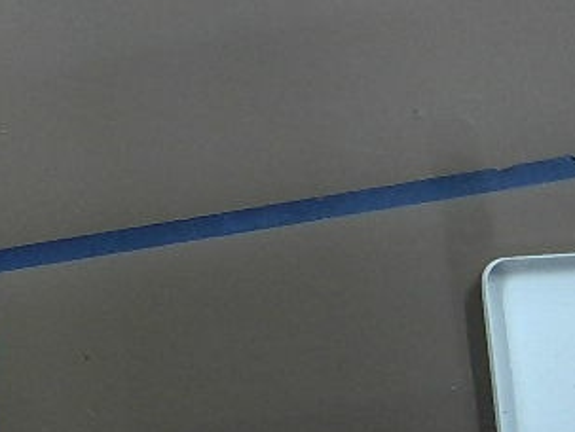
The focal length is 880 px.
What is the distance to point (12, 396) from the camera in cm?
38.1

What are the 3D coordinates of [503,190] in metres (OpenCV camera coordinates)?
(0.090, -0.011, 0.384)

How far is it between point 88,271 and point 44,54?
100 mm

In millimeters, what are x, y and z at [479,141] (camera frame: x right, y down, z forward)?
(81, -32, 385)

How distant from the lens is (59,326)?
1.254 feet

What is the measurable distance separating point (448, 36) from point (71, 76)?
167 millimetres

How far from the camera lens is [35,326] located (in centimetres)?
38.2

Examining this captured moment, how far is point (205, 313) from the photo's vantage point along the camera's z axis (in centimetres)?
38.3

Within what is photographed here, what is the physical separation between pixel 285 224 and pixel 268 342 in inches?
1.97

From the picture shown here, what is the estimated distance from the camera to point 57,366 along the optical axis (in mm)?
382

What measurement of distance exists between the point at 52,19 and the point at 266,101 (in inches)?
4.12

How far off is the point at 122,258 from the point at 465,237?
0.146 m

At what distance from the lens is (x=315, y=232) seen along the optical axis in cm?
38.4

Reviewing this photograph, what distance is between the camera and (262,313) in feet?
1.255

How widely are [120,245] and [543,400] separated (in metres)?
0.186

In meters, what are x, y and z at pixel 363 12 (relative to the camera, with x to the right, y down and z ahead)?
(0.033, -0.089, 0.386)

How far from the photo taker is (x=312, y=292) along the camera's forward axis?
38.3 cm

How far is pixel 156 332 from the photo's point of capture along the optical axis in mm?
382
